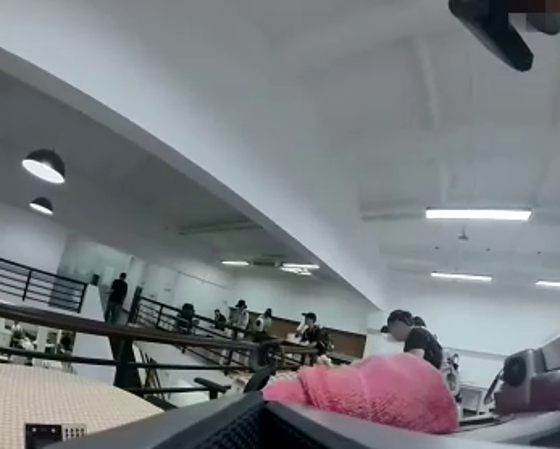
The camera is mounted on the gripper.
d_depth(the spot at x=302, y=162, the spot at x=86, y=423) ... 308cm
the spot at x=407, y=304 z-depth ... 698cm
depth reading for the spot at x=171, y=199 ... 683cm
camera depth of the spot at x=342, y=341 ... 714cm
the spot at x=423, y=78/the spot at x=117, y=197 closer to camera ... The spot at x=423, y=78
the spot at x=407, y=304–the spot at x=342, y=341 distance ... 240cm
